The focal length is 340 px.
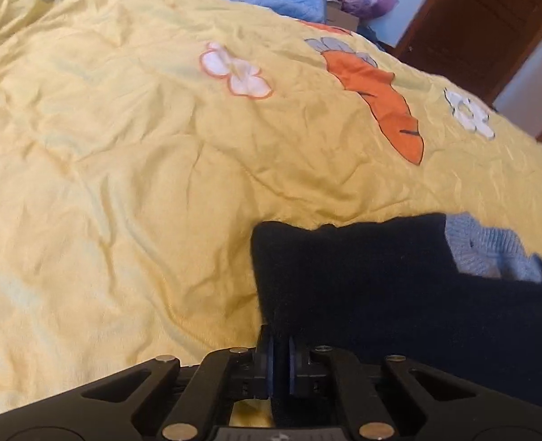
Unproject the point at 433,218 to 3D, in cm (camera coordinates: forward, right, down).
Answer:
(23.5, 12.4, -0.4)

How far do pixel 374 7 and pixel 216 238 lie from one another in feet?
5.434

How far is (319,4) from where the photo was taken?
0.478 m

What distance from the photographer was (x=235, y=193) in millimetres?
186

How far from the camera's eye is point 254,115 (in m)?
0.224

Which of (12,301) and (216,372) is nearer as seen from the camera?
(216,372)

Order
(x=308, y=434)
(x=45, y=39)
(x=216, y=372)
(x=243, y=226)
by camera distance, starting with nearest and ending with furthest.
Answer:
(x=308, y=434) → (x=216, y=372) → (x=243, y=226) → (x=45, y=39)

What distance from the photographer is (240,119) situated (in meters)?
0.217

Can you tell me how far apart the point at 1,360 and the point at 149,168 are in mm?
127

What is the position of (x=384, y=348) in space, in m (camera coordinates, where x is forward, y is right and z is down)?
(0.149, 0.056, 0.062)

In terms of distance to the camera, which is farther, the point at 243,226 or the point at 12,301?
the point at 243,226

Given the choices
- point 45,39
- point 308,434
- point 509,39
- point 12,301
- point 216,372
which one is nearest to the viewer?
point 308,434

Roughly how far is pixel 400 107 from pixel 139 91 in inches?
9.76

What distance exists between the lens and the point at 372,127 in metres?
0.272

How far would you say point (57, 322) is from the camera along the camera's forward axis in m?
0.123

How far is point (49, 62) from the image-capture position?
0.201m

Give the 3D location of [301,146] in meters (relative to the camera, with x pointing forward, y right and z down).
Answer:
(0.226, 0.020, -0.051)

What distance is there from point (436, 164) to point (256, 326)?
0.759 feet

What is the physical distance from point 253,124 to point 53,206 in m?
0.135

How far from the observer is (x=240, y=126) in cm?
21.5

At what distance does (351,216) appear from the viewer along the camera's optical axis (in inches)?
8.34

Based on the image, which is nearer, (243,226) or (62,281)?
(62,281)

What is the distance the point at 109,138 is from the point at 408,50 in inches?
82.92
